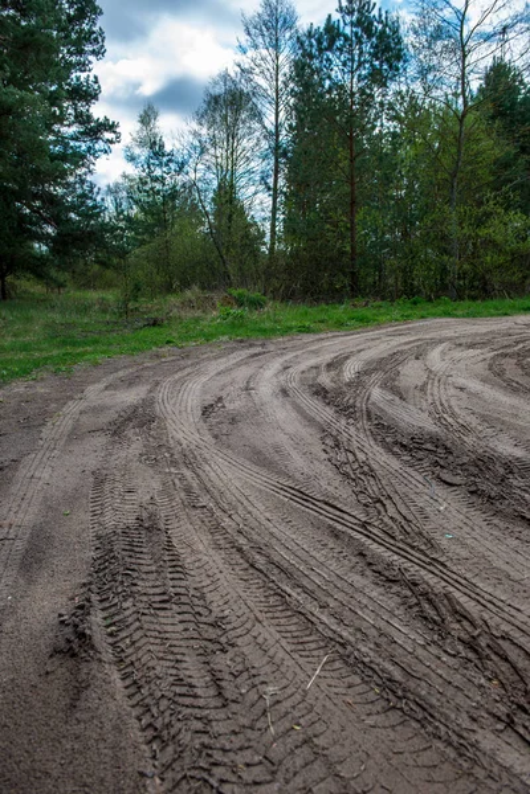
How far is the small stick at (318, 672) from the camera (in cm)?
174.1
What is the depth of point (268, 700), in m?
1.651
